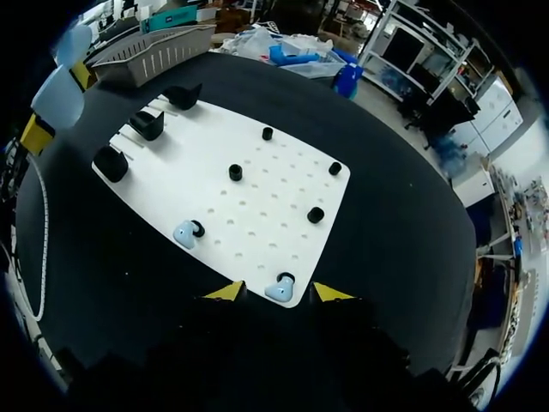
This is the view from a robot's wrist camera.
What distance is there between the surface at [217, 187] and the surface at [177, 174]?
4.6 cm.
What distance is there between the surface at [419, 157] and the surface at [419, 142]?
233.0 cm.
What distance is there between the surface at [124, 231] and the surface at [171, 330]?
10.4 cm.
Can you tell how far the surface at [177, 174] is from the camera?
15.3 cm.
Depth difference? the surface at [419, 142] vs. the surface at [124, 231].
159.3 cm.
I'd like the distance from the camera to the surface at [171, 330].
11.2 cm.
